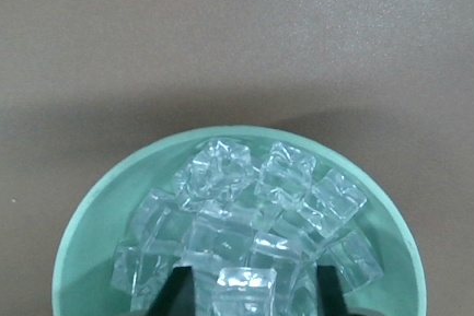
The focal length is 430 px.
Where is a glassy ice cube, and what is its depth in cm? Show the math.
Location: (287, 167)
Edges: (261, 165), (310, 186)
Size in the image = sqrt((310 - 261)^2 + (186 - 165)^2) = 53 px
True size ≈ 2.3 cm
Depth = focal length * true size / size in the image = 430 * 2.3 / 53 = 18.7 cm
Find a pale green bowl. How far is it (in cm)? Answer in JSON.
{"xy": [85, 304], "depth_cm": 16.8}
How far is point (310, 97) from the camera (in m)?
0.195
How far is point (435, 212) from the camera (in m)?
0.202
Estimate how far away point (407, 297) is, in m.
0.167
